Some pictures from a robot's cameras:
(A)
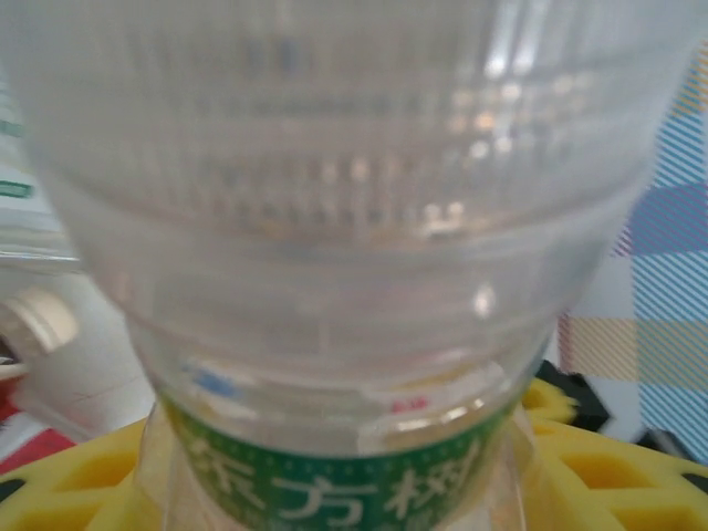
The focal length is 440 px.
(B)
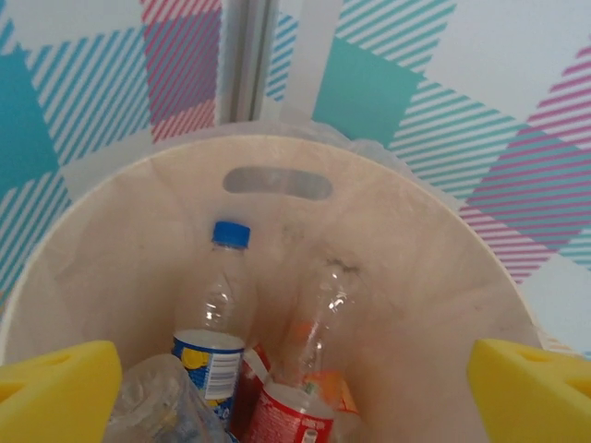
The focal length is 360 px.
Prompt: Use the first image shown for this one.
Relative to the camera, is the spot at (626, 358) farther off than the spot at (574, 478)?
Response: Yes.

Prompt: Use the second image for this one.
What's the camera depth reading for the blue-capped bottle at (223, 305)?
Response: 29.4cm, roughly.

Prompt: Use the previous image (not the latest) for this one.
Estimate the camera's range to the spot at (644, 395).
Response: Depth: 58.7cm.

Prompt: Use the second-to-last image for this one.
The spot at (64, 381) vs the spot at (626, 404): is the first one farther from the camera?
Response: No.

